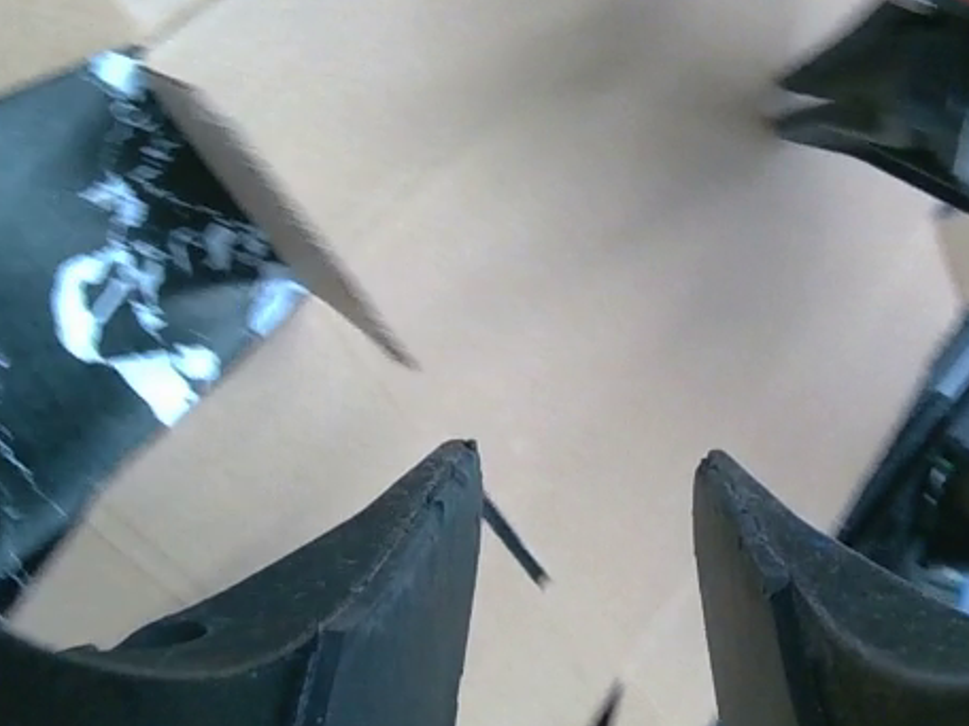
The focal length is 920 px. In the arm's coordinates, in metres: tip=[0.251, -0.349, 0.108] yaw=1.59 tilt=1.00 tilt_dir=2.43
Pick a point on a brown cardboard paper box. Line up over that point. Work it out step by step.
Brown cardboard paper box: at (466, 28)
Spot straight below the gripper: (304, 378)
Offset right in the picture ≈ 0.047 m
Offset up in the picture ≈ 0.081 m
Picture right, in the arm's axes = (cos(yaw), sin(yaw)) = (cos(1.59), sin(1.59)) = (-0.019, 1.000)
Picture up, in the arm's axes = (-sin(yaw), cos(yaw)) = (-1.000, -0.019)
Move = offset right * picture right + offset up * picture up = 0.047 * (-0.019, 1.000) + 0.081 * (-1.000, -0.019) = (-0.082, 0.045) m
Goal = tip + move = (0.251, -0.349) + (-0.082, 0.045) = (0.169, -0.304) m
Distance to move = sqrt((-0.082)^2 + 0.045^2) = 0.094 m
Lined up before the move (within 0.02 m)? 0.094 >= 0.02, so no
